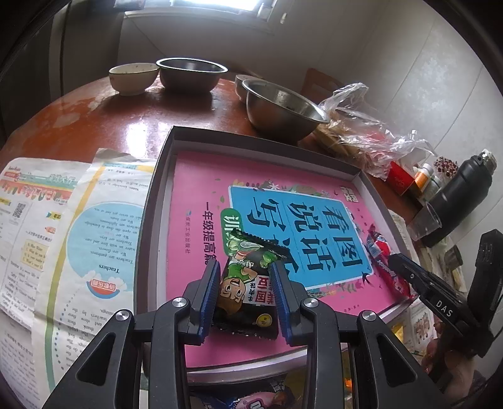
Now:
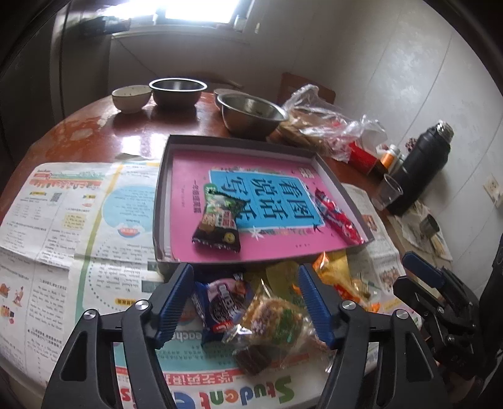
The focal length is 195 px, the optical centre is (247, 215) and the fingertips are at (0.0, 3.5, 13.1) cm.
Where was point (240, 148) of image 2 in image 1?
[269, 153]
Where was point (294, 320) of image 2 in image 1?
out of view
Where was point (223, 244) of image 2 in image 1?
[253, 331]
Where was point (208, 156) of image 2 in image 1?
[227, 162]
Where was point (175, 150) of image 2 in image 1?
[180, 150]
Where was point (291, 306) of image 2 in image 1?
out of view
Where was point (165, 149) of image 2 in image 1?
[165, 145]
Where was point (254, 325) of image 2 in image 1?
out of view
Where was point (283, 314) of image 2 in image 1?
out of view
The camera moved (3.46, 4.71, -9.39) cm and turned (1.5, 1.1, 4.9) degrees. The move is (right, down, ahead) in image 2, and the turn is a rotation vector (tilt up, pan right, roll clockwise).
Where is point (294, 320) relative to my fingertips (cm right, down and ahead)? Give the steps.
Same point in image 1: out of view, so can't triangulate
Estimated depth ≈ 14.7 cm
Right of the camera ≈ 4.0 cm
Down from the camera ≈ 9.0 cm
Offset = (right, down, depth) − fingertips = (4.0, 9.0, 14.7) − (0.0, 3.5, 13.1) = (4.0, 5.5, 1.6) cm
If I closed now, would that point be between the fingertips? no
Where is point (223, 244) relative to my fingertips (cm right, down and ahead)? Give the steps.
Same point in image 1: (253, 331)
Lens distortion: too large to triangulate
Estimated depth ≈ 20.5 cm
Right of the camera = (x − centre x) × depth ÷ focal length = (223 − 247) × 20.5 ÷ 195 = -2.5 cm
Down from the camera = (y − centre y) × depth ÷ focal length = (244 − 215) × 20.5 ÷ 195 = 3.0 cm
Offset = (right, down, depth) − fingertips = (-2.5, 3.0, 20.5) − (0.0, 3.5, 13.1) = (-2.5, -0.5, 7.4) cm
If I closed now, would that point be between the fingertips? no
